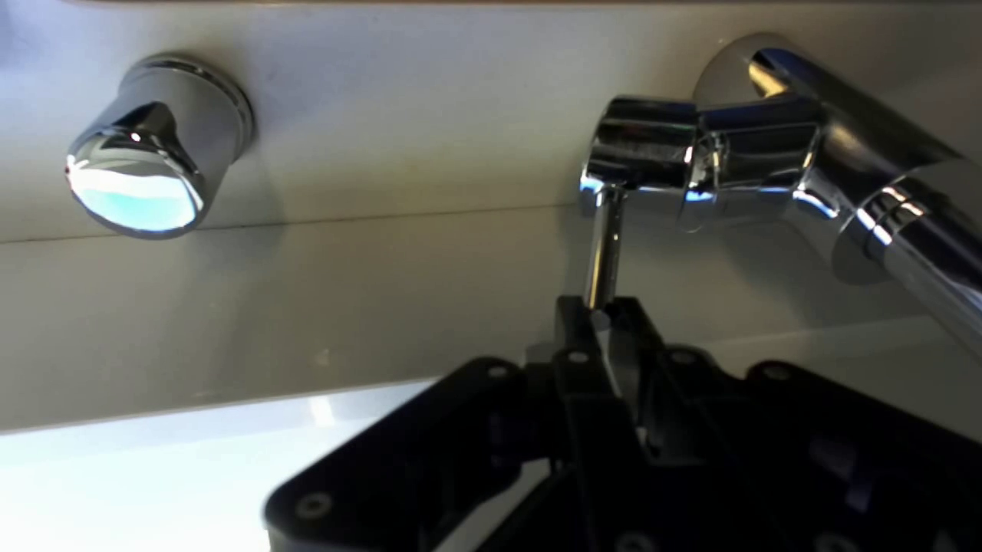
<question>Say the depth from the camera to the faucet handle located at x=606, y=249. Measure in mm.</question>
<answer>181</answer>
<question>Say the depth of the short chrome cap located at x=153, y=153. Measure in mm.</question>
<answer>174</answer>
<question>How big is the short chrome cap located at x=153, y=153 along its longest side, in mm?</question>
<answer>70</answer>
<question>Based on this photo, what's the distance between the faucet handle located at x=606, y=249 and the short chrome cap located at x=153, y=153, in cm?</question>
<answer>14.4</answer>
